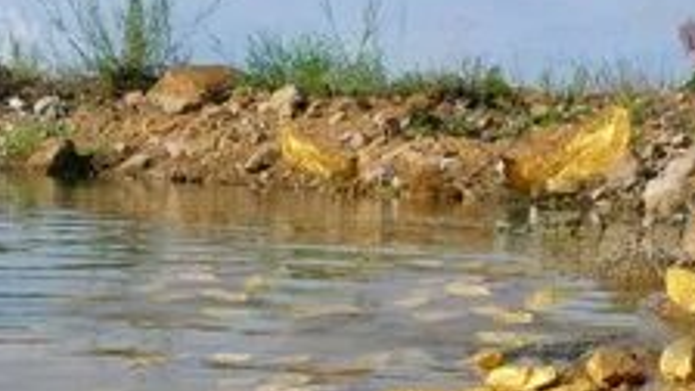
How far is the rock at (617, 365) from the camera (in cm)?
426.2
